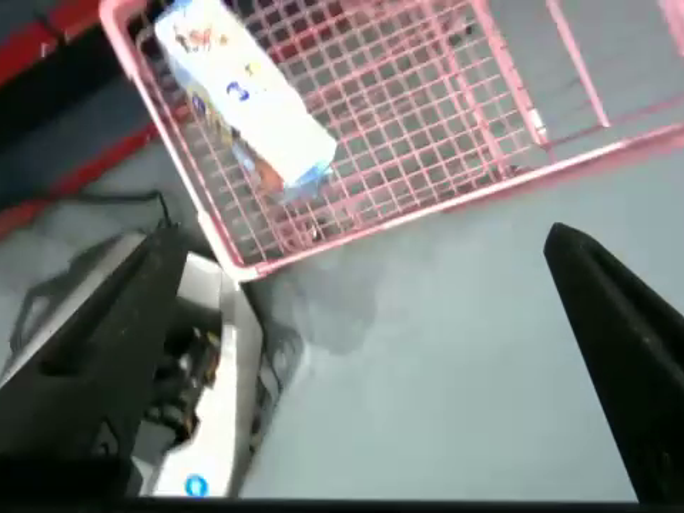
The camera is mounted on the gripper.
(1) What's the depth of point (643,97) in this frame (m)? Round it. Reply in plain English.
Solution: Point (643,97) is at a depth of 1.14 metres.
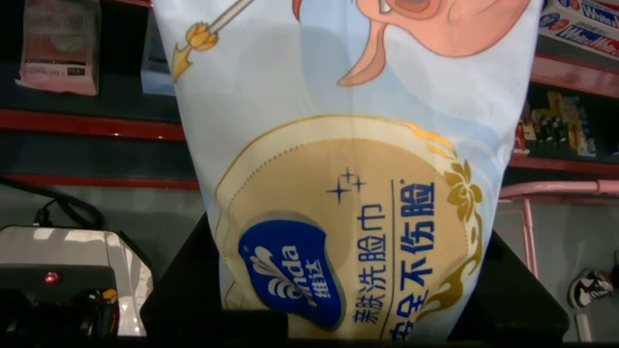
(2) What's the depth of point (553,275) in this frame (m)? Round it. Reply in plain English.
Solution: Point (553,275) is at a depth of 1.50 metres.
